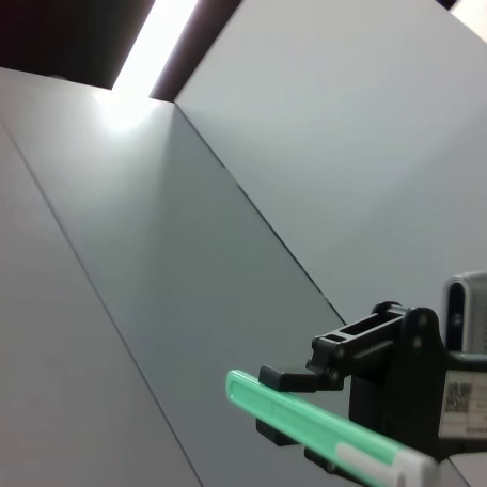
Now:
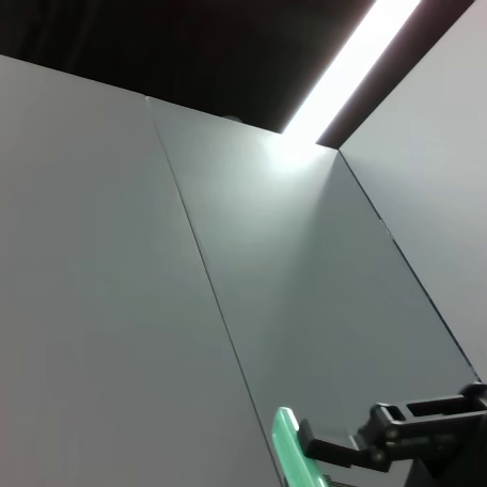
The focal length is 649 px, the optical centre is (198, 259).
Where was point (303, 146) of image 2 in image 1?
[138, 101]
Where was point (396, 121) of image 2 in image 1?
[226, 69]
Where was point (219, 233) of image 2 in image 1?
[72, 198]
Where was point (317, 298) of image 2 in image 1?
[178, 251]
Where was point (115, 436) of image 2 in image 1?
[0, 421]
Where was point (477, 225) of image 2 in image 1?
[311, 163]
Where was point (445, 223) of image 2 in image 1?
[283, 164]
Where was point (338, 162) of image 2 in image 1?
[175, 115]
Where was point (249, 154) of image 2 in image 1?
[88, 114]
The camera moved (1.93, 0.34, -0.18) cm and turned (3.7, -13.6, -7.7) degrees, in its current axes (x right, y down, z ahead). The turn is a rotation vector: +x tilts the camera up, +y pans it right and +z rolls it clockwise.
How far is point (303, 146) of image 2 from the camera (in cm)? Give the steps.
Match in image 1: (138, 101)
Lens distortion: small
Corrected for the turn = (138, 101) rotated by (-3.7, 13.6, 7.7) degrees = (311, 147)
Parallax in x = 311 - 303 = 8 px, too small to triangulate
Depth ≈ 113.4 cm
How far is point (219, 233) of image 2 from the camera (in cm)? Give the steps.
Match in image 1: (72, 198)
Lens distortion: small
Corrected for the turn = (72, 198) rotated by (-3.7, 13.6, 7.7) degrees = (234, 235)
Parallax in x = 234 - 219 = 15 px
Pixels from centre = 234 - 198 = 36 px
Depth = (focal length * move right - pixels from centre * move ahead) / parallax = (649 * 1.93 - 36 * (-0.18)) / 15 = (1252.57 - (-6.48)) / 15 = 1259.05 / 15 = 83.9 cm
